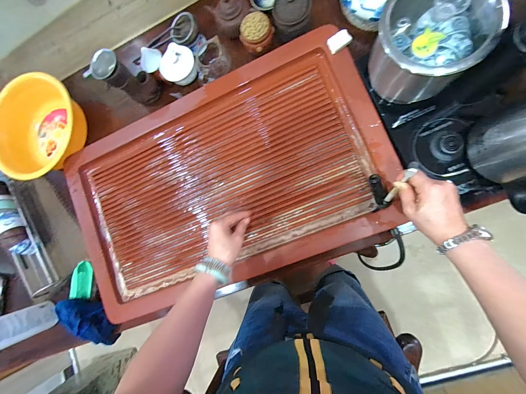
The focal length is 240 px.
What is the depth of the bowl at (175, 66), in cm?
61.1
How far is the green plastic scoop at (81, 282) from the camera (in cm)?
64.3
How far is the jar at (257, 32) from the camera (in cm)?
55.7
